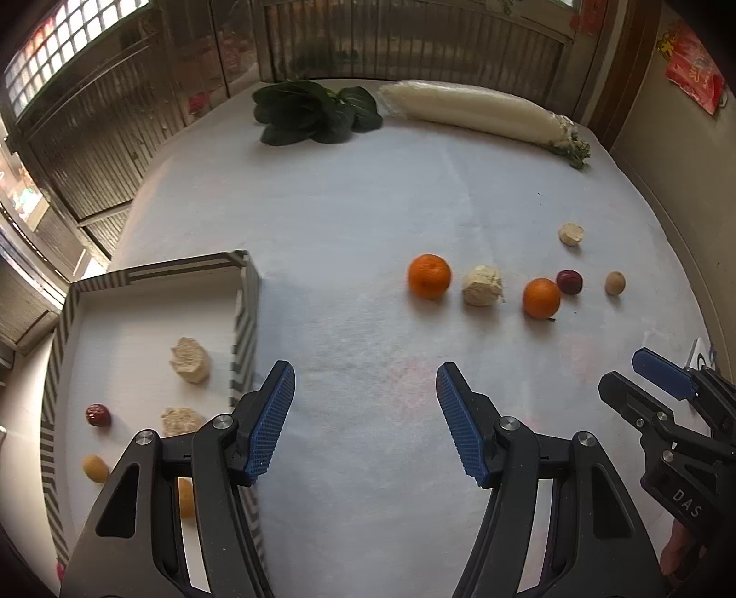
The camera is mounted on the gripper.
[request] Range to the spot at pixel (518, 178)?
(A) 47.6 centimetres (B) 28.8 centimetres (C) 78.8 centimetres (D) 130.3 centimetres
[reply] (B) 28.8 centimetres
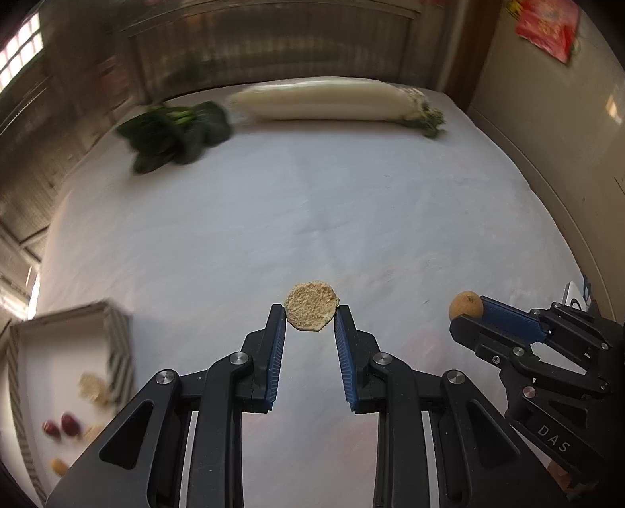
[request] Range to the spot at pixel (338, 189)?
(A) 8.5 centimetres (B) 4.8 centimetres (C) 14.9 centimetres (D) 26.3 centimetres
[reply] (D) 26.3 centimetres
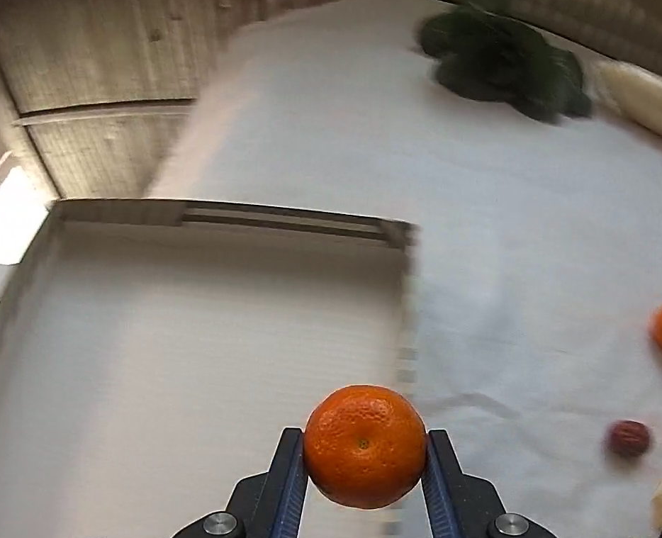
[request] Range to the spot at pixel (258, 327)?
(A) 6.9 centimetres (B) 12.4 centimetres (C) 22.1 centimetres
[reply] (C) 22.1 centimetres
